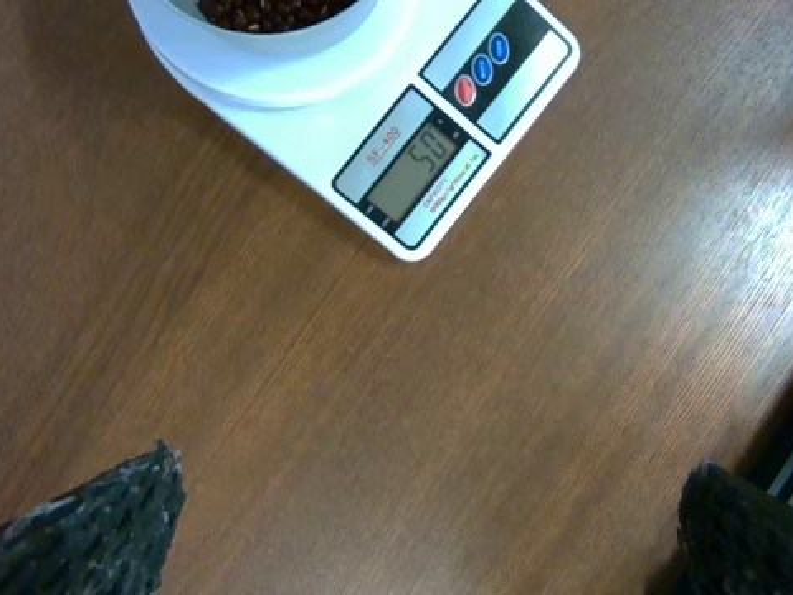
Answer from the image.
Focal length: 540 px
1. What three-part shift, in the hand's frame, reaches the bowl at [316, 38]?
A) 53 mm right, 71 mm down and 185 mm forward
B) 53 mm left, 71 mm up and 185 mm forward
C) 53 mm right, 71 mm up and 185 mm forward
D) 53 mm left, 71 mm down and 185 mm forward
B
2. how far up or down should you move the gripper, in its own frame, to line up on the scale at [394, 114]?
A) 35 mm up
B) 35 mm down
A
3. how far left-right is the scale at [394, 114] relative to the hand
A) 24 mm right
B) 24 mm left
B
4. Would moving the gripper 100 mm in its pointing direction leave it still before the scale at [394, 114]?
A) No
B) Yes
B
